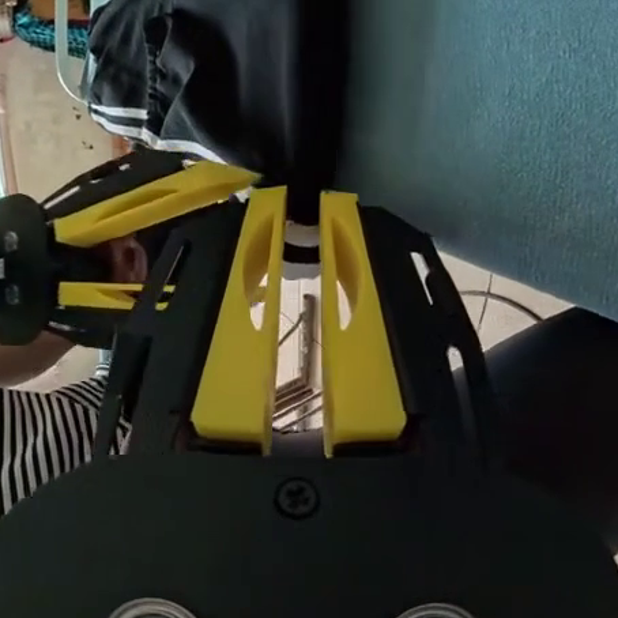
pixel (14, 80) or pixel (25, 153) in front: Pixel (14, 80).
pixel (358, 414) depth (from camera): 0.07 meters.
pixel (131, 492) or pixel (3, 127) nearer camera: Pixel (131, 492).
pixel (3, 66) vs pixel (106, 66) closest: Pixel (106, 66).
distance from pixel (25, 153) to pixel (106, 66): 3.25 meters.
